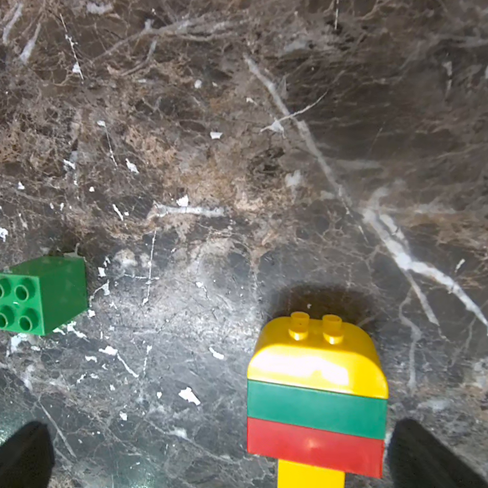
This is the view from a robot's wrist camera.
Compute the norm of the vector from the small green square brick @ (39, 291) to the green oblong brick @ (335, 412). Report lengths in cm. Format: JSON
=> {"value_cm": 15.9}
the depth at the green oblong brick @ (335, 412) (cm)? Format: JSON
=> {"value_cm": 16.3}
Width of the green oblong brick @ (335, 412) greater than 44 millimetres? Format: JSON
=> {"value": false}
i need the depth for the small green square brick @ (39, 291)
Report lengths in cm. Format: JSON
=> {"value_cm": 18.8}
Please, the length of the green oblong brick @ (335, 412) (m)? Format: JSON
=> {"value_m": 0.063}
